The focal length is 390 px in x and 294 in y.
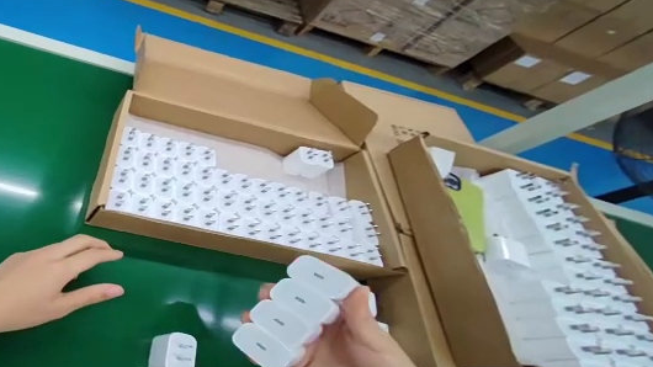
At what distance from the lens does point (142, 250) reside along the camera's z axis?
0.422 meters

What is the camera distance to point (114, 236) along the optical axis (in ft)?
1.326

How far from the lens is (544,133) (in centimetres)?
90.7

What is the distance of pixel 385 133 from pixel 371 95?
11.0 cm

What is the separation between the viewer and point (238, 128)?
617 millimetres

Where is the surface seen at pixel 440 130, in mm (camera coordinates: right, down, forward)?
(178, -127, 886)

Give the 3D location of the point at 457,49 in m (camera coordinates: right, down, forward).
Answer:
(0.785, -1.200, 3.406)

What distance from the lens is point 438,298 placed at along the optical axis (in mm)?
561

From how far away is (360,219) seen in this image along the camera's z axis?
62.1 centimetres

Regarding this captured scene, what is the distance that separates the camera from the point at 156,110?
0.520 metres

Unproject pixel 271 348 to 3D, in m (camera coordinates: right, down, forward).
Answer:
(-0.037, 0.162, 0.316)

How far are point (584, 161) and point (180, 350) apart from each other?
2.608 metres

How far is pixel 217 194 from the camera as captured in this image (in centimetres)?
48.7

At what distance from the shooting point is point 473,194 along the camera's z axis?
0.763 meters
